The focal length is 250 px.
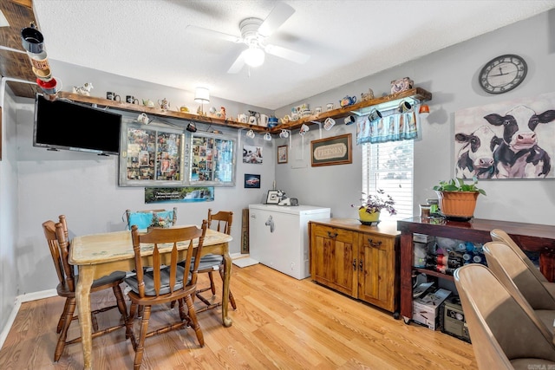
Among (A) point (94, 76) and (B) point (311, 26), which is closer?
(B) point (311, 26)

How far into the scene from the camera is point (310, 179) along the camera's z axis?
3.93 m

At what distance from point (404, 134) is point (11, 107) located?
395 cm

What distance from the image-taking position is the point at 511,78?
2139mm

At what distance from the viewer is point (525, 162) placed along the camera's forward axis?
2.06 metres

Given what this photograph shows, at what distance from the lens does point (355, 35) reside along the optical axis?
7.48 feet

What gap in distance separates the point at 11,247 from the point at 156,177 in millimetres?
1504

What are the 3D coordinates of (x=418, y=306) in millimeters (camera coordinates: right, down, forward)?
(1224, 1055, 2203)

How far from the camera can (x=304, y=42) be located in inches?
94.3

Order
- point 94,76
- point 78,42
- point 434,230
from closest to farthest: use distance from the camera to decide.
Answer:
point 434,230 < point 78,42 < point 94,76

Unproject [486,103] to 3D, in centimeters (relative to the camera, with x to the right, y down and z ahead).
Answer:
(186, -73, 226)

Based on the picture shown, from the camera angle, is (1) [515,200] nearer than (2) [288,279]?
Yes

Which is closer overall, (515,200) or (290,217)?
(515,200)

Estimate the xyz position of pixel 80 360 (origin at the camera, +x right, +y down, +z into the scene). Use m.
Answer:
(-1.39, 1.23, 1.78)

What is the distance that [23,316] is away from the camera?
2.35 meters

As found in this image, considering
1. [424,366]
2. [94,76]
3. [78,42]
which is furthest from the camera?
[94,76]

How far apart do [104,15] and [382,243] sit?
3.06m

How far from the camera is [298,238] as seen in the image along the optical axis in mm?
3213

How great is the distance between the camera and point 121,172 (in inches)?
123

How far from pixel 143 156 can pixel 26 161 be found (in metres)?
1.10

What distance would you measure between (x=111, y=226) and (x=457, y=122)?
3.96m

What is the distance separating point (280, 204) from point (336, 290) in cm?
151

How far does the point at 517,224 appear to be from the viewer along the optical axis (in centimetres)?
199
